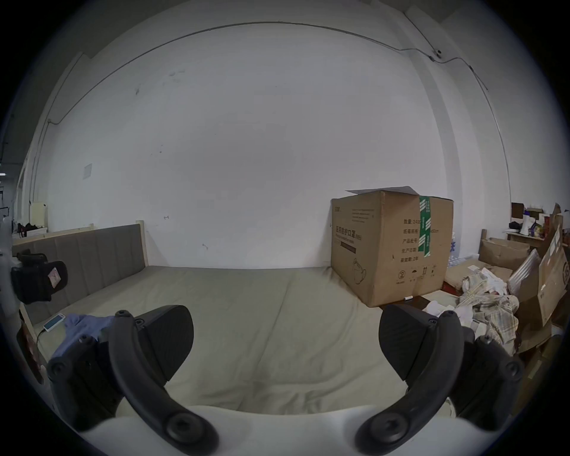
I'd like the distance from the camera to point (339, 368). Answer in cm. 33.0 centimeters
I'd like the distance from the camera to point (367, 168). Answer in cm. 116.0 centimeters
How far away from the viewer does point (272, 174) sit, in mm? 1129 millimeters
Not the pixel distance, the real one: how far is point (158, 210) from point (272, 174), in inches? 37.2 inches
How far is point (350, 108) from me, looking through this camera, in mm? 1097 millimeters
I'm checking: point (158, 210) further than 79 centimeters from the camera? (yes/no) yes
